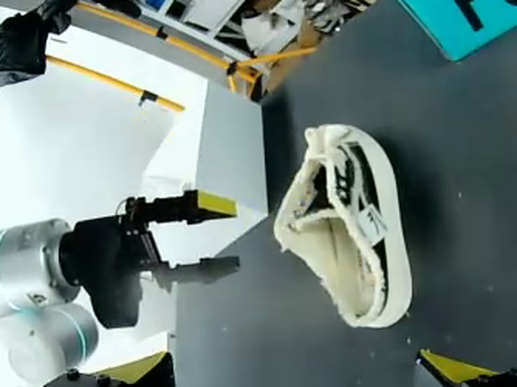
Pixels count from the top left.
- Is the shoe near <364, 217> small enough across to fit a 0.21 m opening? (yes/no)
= yes
